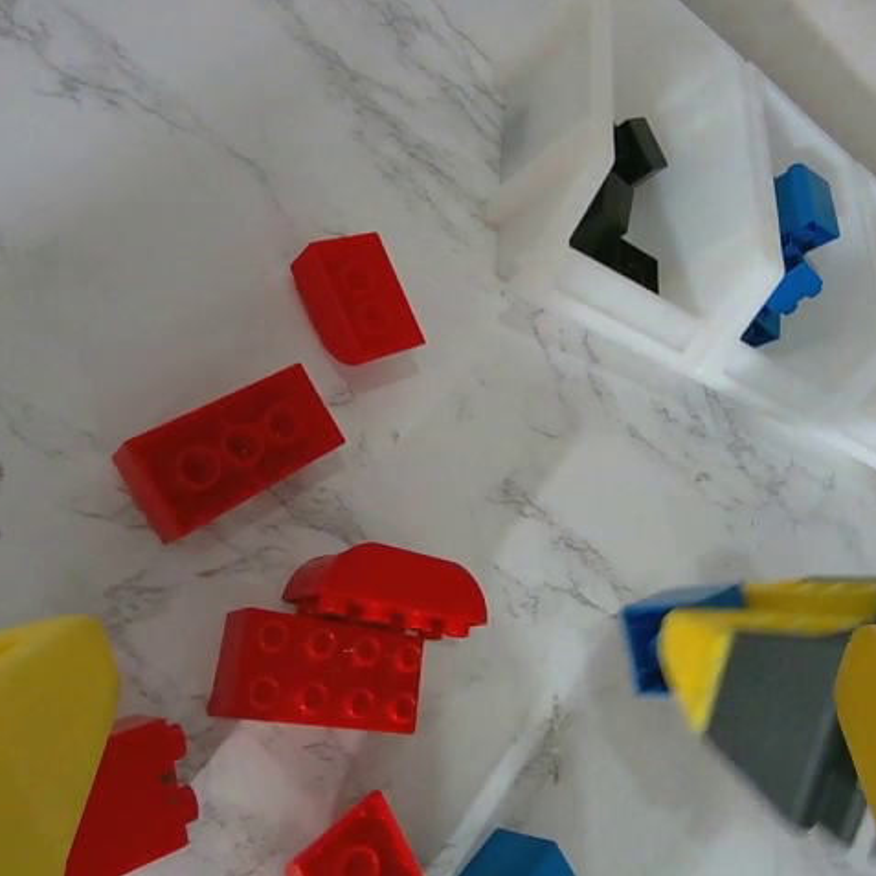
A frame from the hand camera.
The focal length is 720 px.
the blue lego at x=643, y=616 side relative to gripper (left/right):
Right
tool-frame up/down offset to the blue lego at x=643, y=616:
Down by 14.0 centimetres
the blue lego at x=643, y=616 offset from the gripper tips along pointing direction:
15.5 centimetres
